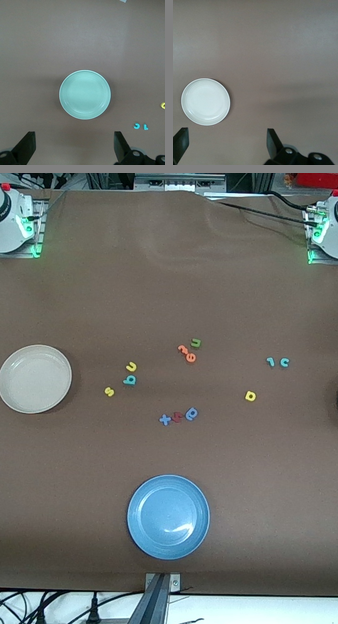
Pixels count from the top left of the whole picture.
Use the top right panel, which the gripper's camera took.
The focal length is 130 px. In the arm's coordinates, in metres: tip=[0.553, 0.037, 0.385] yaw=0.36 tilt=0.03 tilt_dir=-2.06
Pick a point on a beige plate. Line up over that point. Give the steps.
Beige plate: pixel (205, 101)
Where the gripper would land: (236, 84)
Error right in the picture ≈ -0.130 m
Error up in the picture ≈ -0.070 m
Picture right, in the arm's axes = (cos(yaw), sin(yaw)) = (cos(0.36), sin(0.36)) = (0.936, 0.352)
Picture up, in the arm's axes = (-sin(yaw), cos(yaw)) = (-0.352, 0.936)
Move = error right × picture right + error up × picture up = -0.130 × (0.936, 0.352) + (-0.070) × (-0.352, 0.936) = (-0.097, -0.111) m
Goal = tip + move = (0.553, 0.037) + (-0.097, -0.111) = (0.456, -0.074) m
Length of the move = √((-0.097)² + (-0.111)²) = 0.147 m
Already lined up (within 0.02 m)? 0.147 ≥ 0.02, so no
